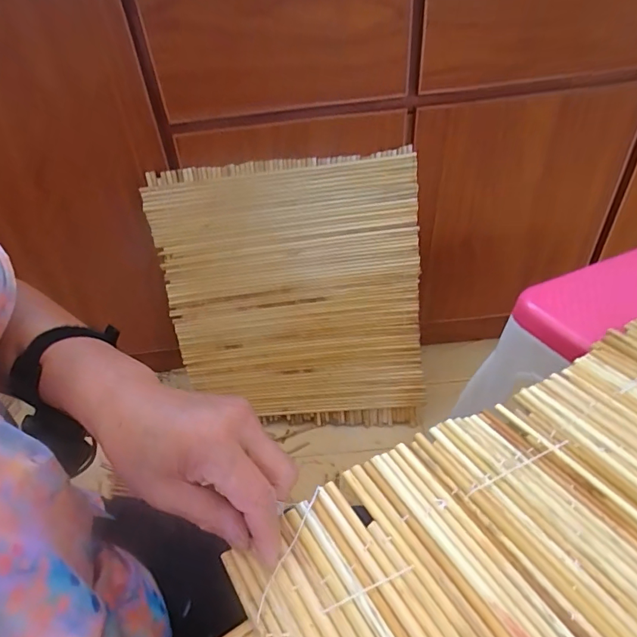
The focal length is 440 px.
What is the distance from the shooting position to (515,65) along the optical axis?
698 mm

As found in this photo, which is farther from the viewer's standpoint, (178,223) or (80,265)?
(80,265)

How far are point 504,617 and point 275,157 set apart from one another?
655mm

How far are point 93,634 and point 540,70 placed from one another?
886 millimetres

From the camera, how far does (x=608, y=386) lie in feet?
1.13

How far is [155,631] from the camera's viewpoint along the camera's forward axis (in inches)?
11.60

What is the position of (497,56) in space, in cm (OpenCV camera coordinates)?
(26.9, -39.6, 68.4)

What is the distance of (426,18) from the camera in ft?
2.10

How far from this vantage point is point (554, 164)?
817 millimetres

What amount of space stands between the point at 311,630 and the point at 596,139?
0.87 metres

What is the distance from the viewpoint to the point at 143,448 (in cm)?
23.5

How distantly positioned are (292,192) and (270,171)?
4.8cm

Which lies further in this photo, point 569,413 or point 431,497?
point 569,413

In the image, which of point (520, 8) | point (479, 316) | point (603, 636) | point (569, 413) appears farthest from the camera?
point (479, 316)

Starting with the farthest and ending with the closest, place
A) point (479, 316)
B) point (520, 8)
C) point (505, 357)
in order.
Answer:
point (479, 316)
point (520, 8)
point (505, 357)

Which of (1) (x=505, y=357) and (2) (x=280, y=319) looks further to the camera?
(2) (x=280, y=319)

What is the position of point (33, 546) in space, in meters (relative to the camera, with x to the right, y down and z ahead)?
(-0.152, 0.122, 0.226)

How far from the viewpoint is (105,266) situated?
80.8 centimetres

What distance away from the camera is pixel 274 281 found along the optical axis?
2.573ft

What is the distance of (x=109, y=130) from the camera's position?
66.7 centimetres

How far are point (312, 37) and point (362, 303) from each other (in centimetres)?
41.9

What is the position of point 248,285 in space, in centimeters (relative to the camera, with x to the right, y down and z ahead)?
(-12.7, -5.9, 78.3)

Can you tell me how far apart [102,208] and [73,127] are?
5.33 inches
